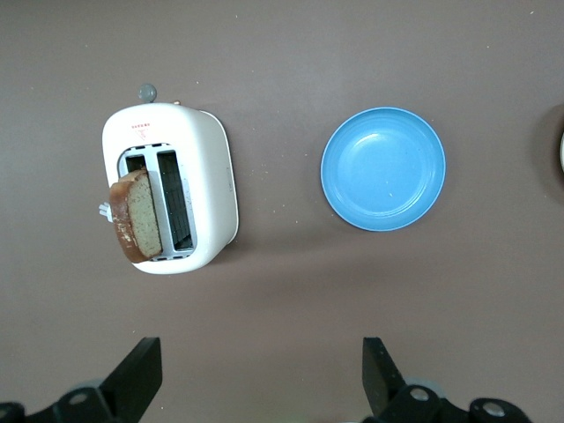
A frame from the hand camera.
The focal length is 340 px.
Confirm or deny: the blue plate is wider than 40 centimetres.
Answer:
no
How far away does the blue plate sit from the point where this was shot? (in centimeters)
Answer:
56.5
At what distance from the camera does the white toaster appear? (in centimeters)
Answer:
43.7
